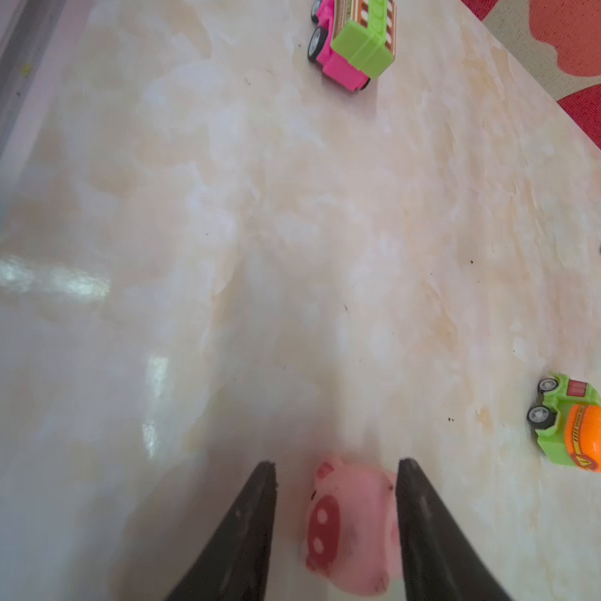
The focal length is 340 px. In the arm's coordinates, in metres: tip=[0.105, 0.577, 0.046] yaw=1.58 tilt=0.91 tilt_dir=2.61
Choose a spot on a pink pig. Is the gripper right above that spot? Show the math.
Pink pig: pixel (350, 525)
Where the gripper would land: (288, 461)
Offset right in the picture ≈ 0.007 m
Offset up in the picture ≈ -0.012 m
Picture right, in the arm's axes = (cos(yaw), sin(yaw)) = (cos(1.58), sin(1.58)) = (-0.009, 1.000)
Picture up, in the arm's axes = (-sin(yaw), cos(yaw)) = (-1.000, -0.009)
Move = offset right * picture right + offset up * picture up = 0.007 * (-0.009, 1.000) + (-0.012) * (-1.000, -0.009) = (0.012, 0.007) m
Target = tip + move = (0.105, 0.577) + (0.012, 0.007) = (0.117, 0.584) m
Length of the move = sqrt(0.012^2 + 0.007^2) = 0.014 m
Lined up (within 0.02 m)? 0.014 < 0.02, so yes
